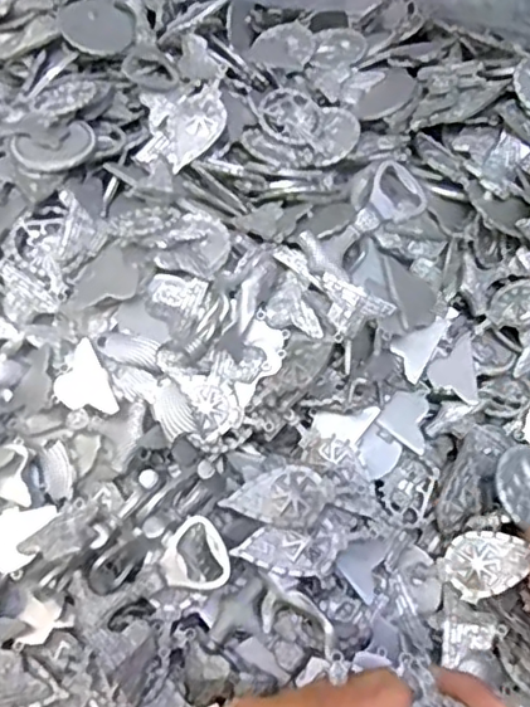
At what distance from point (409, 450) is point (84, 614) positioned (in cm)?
15.5

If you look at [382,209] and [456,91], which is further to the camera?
[456,91]

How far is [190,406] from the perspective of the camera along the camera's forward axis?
0.329 metres

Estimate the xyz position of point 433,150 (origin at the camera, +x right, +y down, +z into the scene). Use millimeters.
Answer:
(89, -108, 388)

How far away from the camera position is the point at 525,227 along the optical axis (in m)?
0.354

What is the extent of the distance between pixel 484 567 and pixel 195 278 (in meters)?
0.179

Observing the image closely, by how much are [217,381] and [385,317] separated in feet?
0.267

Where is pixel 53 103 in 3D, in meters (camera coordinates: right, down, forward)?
(-0.106, -0.125, 0.373)

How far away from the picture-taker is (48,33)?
0.400m

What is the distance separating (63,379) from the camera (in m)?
0.341

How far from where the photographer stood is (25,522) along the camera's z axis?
1.048 ft

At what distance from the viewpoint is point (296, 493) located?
12.59 inches

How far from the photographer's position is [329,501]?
319mm

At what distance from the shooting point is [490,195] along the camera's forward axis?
1.185 ft

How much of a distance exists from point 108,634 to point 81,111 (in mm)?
246

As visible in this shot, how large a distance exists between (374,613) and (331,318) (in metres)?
0.128

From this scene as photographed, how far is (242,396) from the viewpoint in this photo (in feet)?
1.096

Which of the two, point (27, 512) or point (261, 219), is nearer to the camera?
point (27, 512)

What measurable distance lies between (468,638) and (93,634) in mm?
154

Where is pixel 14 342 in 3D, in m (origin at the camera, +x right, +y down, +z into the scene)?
(-0.117, -0.005, 0.354)

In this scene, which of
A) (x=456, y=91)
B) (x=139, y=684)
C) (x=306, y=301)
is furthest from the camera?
(x=456, y=91)

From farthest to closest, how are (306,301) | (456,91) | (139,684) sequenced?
(456,91) → (306,301) → (139,684)

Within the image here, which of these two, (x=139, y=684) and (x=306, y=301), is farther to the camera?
(x=306, y=301)
